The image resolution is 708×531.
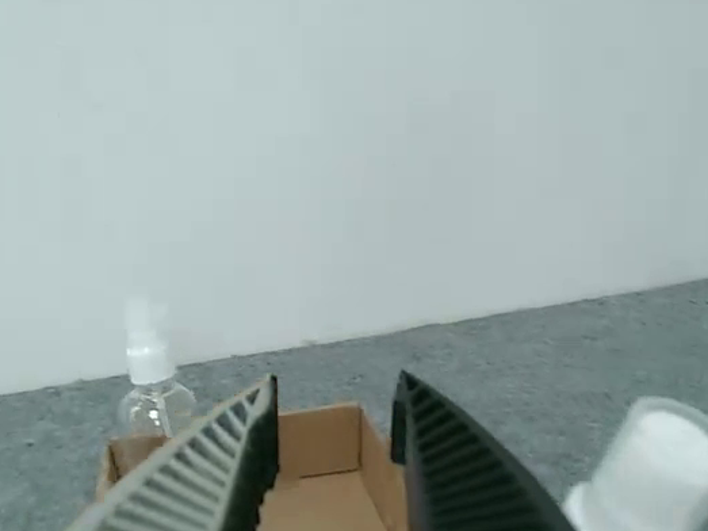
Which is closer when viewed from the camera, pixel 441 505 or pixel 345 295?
pixel 441 505

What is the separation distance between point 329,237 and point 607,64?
309 mm

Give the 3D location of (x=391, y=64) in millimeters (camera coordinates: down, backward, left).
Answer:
(-161, -498, -30)

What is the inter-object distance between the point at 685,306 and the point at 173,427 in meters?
0.598

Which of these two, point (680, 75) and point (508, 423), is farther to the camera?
point (680, 75)

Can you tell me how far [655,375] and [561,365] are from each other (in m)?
0.084

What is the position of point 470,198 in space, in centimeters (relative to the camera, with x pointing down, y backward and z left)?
(-6.3, -57.7, -10.9)

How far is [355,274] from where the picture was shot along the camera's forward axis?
21.85 inches

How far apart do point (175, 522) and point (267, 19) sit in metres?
0.421

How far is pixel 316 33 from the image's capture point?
464 mm

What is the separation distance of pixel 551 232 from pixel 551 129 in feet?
0.351

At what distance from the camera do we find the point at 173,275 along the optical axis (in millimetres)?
486

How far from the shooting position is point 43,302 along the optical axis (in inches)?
17.76

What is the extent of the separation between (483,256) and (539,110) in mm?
145

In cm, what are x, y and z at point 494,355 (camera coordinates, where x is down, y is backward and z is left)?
(8.3, -56.3, -13.0)

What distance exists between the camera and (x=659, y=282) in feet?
2.404

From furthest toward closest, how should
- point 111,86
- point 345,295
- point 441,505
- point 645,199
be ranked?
1. point 645,199
2. point 345,295
3. point 111,86
4. point 441,505

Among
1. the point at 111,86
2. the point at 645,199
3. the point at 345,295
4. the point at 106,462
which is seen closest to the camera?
the point at 106,462

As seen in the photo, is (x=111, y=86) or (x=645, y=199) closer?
(x=111, y=86)

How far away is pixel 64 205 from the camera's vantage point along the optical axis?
43.4 centimetres

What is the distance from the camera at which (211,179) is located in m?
0.471

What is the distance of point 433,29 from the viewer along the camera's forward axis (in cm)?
50.1

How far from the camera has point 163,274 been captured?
48.2cm
